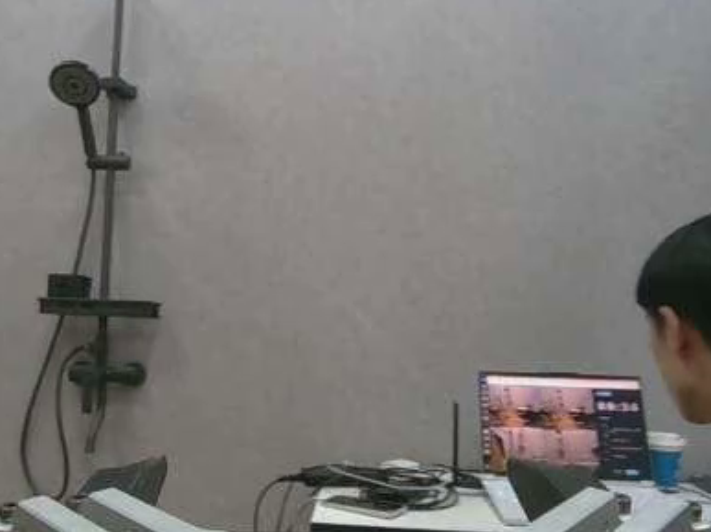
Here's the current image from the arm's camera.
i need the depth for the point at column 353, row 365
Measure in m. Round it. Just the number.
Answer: 1.74
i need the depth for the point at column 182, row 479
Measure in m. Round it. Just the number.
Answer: 1.72
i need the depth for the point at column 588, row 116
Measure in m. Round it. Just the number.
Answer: 1.78
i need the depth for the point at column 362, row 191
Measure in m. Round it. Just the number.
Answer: 1.77
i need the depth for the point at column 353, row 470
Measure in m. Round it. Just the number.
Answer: 1.50
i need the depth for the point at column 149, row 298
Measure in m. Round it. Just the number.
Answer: 1.76
